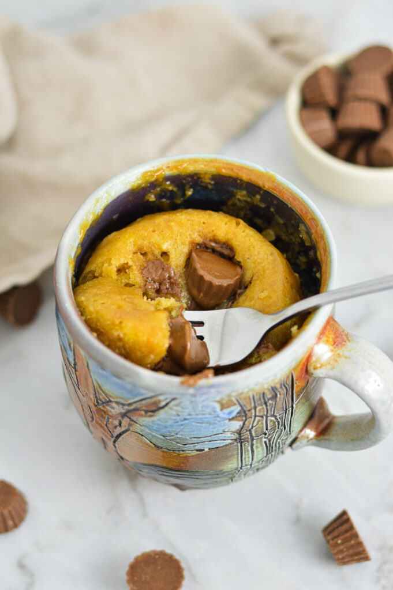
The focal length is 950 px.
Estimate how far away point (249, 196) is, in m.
0.35
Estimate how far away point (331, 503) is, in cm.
37.1
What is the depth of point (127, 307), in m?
0.31
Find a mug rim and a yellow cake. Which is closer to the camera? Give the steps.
Mug rim: at (139, 370), depth ≈ 28.6 cm
Yellow cake: at (165, 296), depth ≈ 33.8 cm
Depths: 28.6 < 33.8
Closer: mug rim
